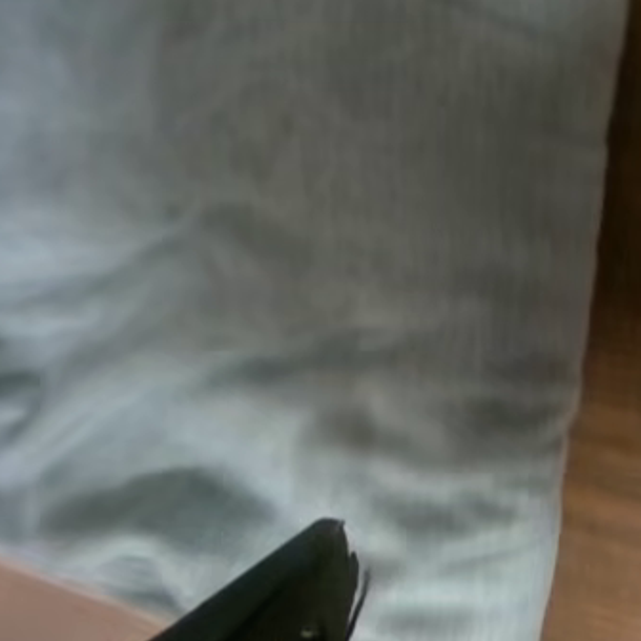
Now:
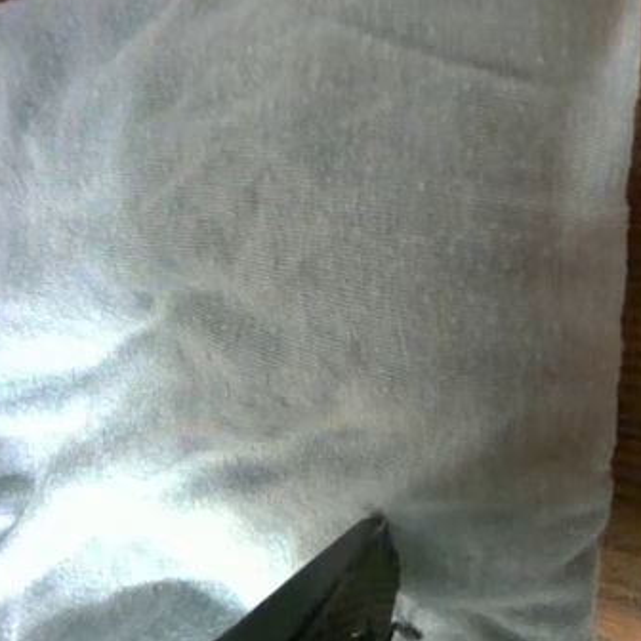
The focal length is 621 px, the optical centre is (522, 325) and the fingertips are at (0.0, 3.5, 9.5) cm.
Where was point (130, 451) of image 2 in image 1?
[147, 349]
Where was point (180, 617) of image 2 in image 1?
[193, 498]
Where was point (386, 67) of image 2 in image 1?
[411, 13]
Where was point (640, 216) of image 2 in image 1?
[615, 156]
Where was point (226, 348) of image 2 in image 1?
[253, 255]
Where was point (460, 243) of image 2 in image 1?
[473, 176]
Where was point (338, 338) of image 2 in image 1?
[363, 251]
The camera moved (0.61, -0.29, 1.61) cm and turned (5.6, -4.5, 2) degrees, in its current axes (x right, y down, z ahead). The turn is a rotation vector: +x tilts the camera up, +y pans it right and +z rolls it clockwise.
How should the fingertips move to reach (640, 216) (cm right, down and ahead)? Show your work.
In image 1: (615, 156)
Lens distortion: small
Without the rotation = (615, 156) rotated by (-5.6, 4.5, -2) degrees = (658, 214)
Shift in x = 658 - 640 = 18 px
Pixels from centre = 658 - 522 = 136 px
Depth = (focal length * move right - pixels from centre * move ahead) / shift = (621 * 0.61 - 136 * 1.61) / 18 = (378.81 - 218.96) / 18 = 159.85 / 18 = 8.9 cm
Right of the camera = (x - centre x) * depth / focal length = (640 - 522) * 8.9 / 621 = 1.7 cm
Down from the camera = (y - centre y) * depth / focal length = (216 - 325) * 8.9 / 621 = -1.6 cm
From the fingertips = (right, down, depth) - fingertips = (1.7, -1.6, 8.9) - (0.0, 3.5, 9.5) = (1.7, -5.1, -0.6) cm
If I closed now, would that point be between the fingertips? no
